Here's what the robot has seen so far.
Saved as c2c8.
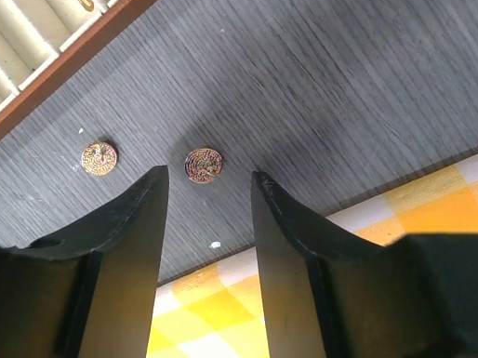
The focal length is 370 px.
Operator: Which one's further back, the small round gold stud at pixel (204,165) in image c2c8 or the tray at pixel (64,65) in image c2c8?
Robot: the small round gold stud
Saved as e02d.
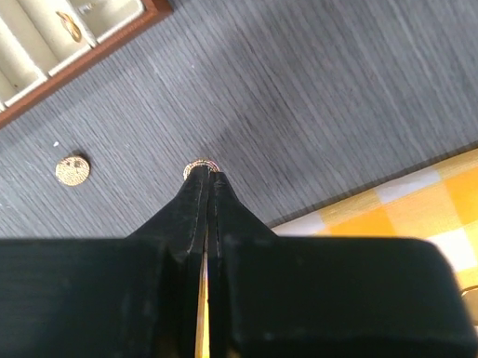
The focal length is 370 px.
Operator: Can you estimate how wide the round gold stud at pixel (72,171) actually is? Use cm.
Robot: Best guess: 1.7 centimeters.
